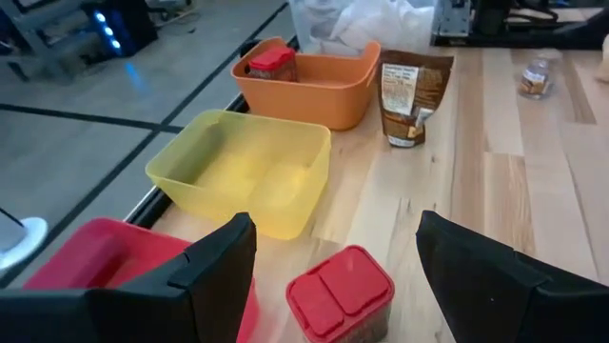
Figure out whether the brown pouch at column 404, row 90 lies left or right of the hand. right
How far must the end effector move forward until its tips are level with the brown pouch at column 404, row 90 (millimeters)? 289
